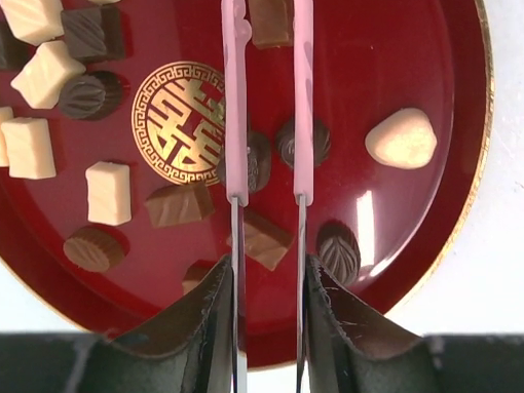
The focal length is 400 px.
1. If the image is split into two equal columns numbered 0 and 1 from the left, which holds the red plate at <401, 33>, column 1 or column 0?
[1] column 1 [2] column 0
1
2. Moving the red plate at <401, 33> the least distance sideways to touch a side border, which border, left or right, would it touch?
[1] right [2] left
1
